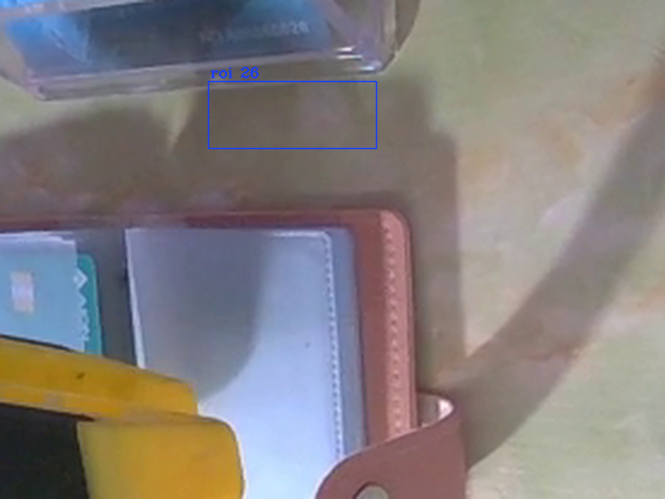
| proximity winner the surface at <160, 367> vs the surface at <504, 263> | the surface at <504, 263> |
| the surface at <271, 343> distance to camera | 21 cm |
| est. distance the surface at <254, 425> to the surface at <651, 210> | 10 cm |
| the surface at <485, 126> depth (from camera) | 20 cm |
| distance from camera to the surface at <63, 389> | 20 cm |
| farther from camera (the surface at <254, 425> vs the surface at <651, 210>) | the surface at <254, 425> |
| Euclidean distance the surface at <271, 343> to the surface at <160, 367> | 3 cm |
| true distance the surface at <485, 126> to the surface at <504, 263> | 3 cm |
